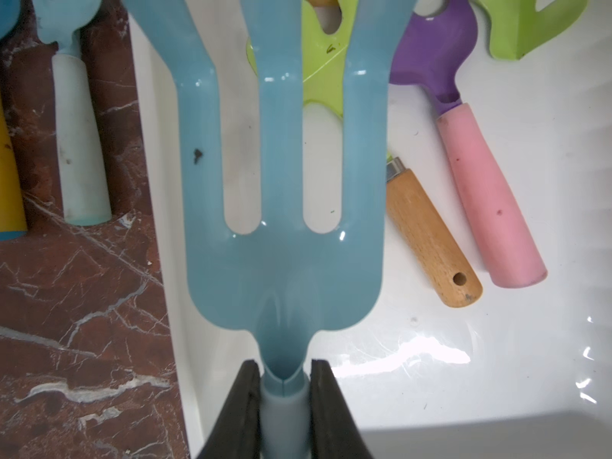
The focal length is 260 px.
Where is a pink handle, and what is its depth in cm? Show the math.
Location: (503, 236)
Edges: (447, 112), (524, 286)
Span in the image = √((524 − 447)² + (286 − 112)²) = 190 px
Real span ≈ 10.1 cm
Distance from the camera = focal length × real span / span in the image = 260 × 10.1 / 190 = 13.8 cm
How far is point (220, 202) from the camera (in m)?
0.083
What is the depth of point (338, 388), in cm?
7.9
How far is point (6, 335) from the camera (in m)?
0.196
